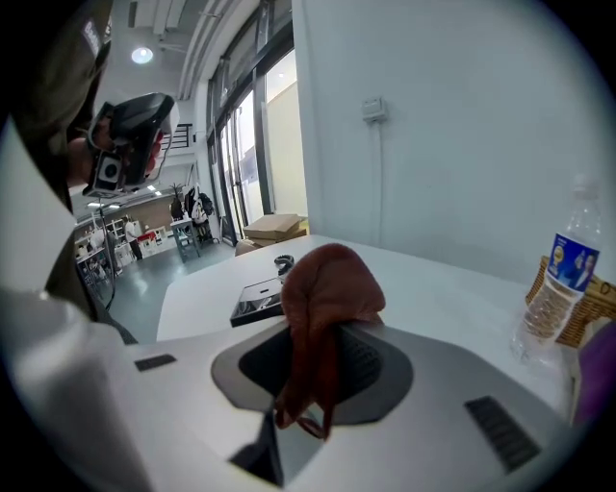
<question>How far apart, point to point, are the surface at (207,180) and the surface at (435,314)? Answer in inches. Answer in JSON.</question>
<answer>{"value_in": 171}</answer>
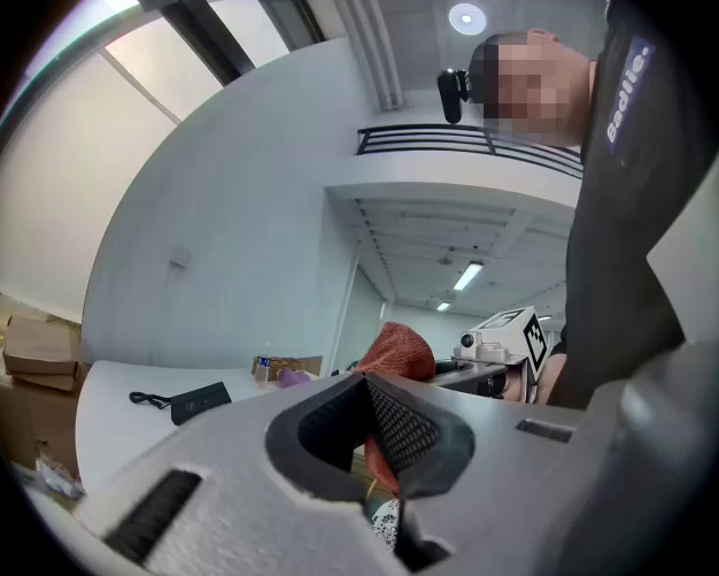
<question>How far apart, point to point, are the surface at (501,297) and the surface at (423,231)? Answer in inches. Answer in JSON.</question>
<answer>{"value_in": 93}</answer>
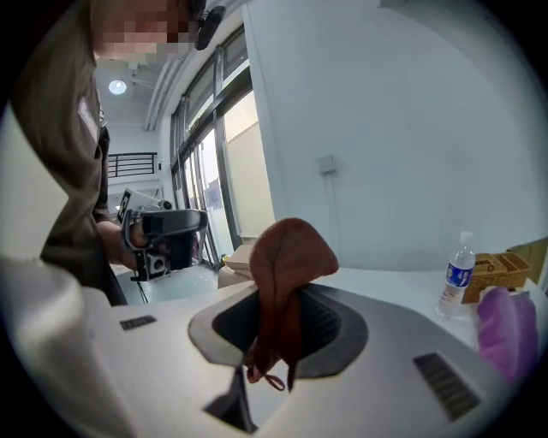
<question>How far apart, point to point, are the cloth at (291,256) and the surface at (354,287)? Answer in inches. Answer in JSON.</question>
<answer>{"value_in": 18}</answer>
